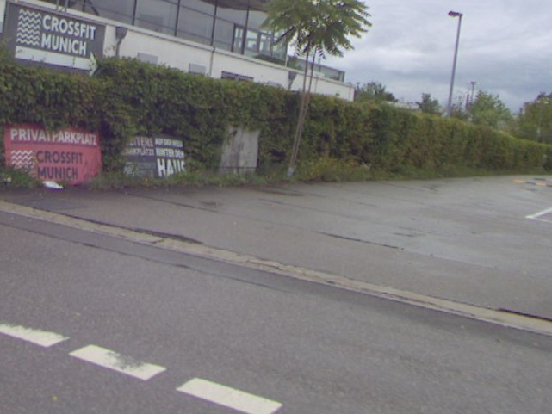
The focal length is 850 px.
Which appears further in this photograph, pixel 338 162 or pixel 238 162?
pixel 338 162

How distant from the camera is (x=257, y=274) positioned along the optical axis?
7.12 metres

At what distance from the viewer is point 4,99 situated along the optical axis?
400 inches

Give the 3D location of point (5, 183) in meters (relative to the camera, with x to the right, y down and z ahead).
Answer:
(-3.39, -0.25, 10.33)

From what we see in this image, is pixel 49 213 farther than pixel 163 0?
No

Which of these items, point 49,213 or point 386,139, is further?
point 386,139

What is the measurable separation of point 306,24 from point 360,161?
23.3ft

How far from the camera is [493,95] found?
71.8m

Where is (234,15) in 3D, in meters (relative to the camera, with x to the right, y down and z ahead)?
(-2.17, -9.56, 44.01)

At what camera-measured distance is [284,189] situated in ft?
53.5

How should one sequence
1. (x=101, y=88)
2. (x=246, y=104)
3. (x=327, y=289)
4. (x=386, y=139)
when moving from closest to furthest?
(x=327, y=289) < (x=101, y=88) < (x=246, y=104) < (x=386, y=139)

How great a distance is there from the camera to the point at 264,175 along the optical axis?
59.0ft

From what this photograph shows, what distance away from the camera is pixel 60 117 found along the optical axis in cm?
1147

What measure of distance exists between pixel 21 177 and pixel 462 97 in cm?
5721

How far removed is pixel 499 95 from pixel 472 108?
2.19m

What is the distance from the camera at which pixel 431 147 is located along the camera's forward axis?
2958 centimetres

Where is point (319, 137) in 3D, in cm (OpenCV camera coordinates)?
(97, -164, 2106)

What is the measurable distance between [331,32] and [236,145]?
3283 millimetres

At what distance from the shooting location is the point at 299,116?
19.8m

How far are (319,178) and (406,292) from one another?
12759 mm

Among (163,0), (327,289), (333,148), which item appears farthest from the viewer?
(163,0)

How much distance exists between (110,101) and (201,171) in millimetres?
3004

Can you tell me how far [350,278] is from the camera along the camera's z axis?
7.47 metres
